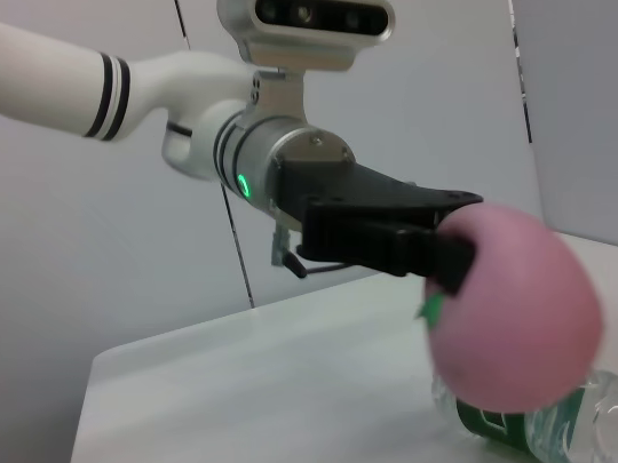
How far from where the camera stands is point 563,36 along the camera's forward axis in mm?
792

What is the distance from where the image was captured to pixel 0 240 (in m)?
0.794

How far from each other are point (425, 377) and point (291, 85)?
10.58 inches

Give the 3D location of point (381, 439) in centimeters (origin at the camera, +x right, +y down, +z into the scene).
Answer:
(5.0, 14.4, 47.7)

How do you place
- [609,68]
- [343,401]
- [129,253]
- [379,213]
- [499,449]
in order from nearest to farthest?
[379,213] < [499,449] < [343,401] < [609,68] < [129,253]

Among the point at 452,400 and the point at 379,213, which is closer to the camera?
the point at 379,213

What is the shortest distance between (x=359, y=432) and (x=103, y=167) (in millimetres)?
471

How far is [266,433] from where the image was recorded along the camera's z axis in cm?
52.4

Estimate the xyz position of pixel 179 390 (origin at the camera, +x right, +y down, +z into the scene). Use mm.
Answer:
(-121, 149, 645)

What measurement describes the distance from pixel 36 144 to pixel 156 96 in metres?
0.361

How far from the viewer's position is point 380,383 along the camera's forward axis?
0.567 metres

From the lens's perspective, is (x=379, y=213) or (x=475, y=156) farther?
(x=475, y=156)

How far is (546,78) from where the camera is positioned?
2.771ft

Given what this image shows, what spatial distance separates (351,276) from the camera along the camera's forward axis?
0.896 m

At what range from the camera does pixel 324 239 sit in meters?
0.306

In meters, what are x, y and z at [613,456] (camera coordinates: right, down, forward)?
(0.157, 0.116, 0.357)

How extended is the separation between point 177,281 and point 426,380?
395 millimetres

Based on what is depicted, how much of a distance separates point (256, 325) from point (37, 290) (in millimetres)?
261

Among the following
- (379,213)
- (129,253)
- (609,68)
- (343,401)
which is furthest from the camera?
(129,253)

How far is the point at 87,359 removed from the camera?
0.838m

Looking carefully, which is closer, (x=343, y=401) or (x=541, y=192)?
(x=343, y=401)

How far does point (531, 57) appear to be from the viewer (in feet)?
2.829

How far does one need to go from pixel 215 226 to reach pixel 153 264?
0.286 feet
